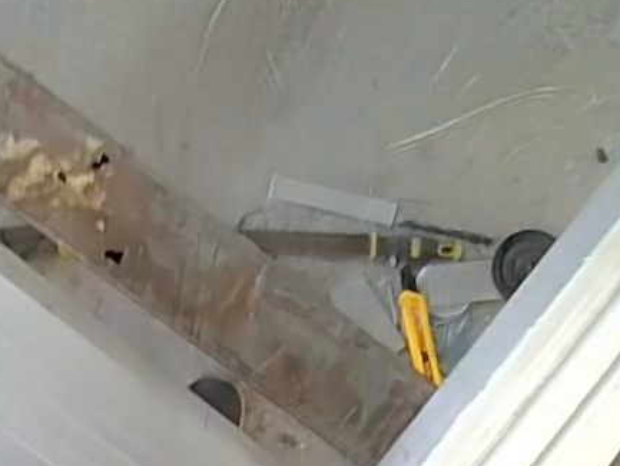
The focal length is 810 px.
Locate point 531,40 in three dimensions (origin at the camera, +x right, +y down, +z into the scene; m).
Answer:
(0.285, -0.246, 1.023)

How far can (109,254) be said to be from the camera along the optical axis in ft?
1.853

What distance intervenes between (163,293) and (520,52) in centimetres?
64.4

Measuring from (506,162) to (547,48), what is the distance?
158mm

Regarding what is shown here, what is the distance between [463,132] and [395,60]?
12.4cm

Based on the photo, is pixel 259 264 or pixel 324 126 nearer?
pixel 259 264

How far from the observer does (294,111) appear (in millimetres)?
1024

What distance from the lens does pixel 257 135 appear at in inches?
40.10

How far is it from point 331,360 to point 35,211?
0.750ft

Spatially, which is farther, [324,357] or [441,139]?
[441,139]

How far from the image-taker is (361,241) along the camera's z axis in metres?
1.004

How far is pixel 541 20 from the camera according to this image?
40.27 inches

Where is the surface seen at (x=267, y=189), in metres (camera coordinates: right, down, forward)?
(-0.053, -0.054, 1.017)

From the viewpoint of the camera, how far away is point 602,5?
1.020 m

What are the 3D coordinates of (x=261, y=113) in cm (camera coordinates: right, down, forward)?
(-6.0, -14.9, 101.8)

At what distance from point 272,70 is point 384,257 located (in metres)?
0.272

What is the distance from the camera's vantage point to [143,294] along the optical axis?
0.570m

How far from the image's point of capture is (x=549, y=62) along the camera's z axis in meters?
1.026

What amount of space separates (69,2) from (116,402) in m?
0.629

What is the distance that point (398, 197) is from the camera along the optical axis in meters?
1.018

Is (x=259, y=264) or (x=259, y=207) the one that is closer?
(x=259, y=264)
